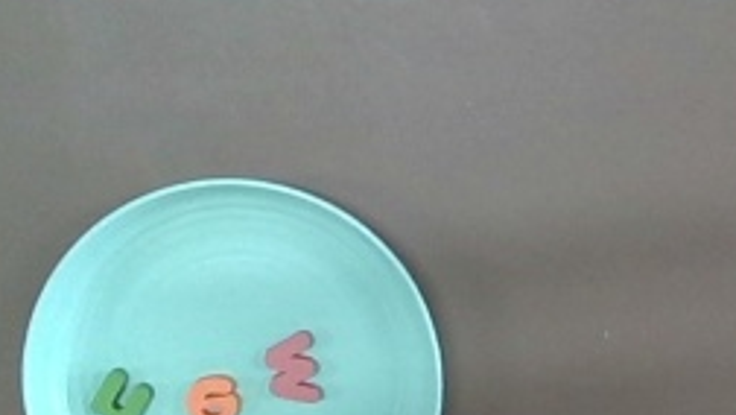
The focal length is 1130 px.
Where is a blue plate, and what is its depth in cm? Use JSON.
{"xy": [229, 381], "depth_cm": 55.9}
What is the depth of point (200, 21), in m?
0.54
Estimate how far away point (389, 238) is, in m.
0.56
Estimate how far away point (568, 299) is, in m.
0.57
